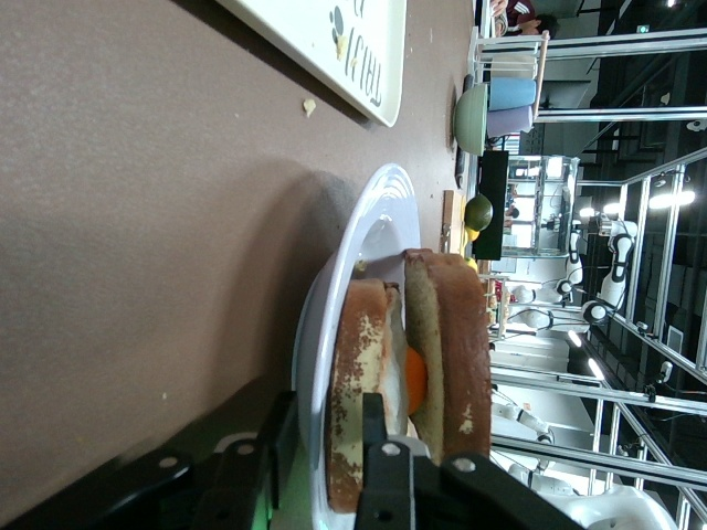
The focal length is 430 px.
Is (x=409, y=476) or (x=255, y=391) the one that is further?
(x=255, y=391)

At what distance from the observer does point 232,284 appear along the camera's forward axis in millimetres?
156

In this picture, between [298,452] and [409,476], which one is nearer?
[409,476]

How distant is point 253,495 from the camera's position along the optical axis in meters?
0.092

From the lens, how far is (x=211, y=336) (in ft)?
0.478

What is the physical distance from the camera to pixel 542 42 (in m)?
1.016

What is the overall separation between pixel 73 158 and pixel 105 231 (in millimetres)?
18

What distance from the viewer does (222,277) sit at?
5.89 inches

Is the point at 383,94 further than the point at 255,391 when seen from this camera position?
Yes

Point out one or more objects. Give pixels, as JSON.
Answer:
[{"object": "plate", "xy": [365, 237]}]

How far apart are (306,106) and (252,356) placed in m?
0.117

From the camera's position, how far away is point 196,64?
128mm

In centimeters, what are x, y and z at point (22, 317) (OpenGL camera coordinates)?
(-6.7, -1.0, -8.5)

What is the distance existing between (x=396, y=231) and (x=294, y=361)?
4.45 inches

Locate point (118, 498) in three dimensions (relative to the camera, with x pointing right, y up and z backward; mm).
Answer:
(-54, -52, -96)

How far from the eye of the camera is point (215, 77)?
13.7 cm

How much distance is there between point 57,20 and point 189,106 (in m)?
0.041

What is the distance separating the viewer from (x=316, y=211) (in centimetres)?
22.4
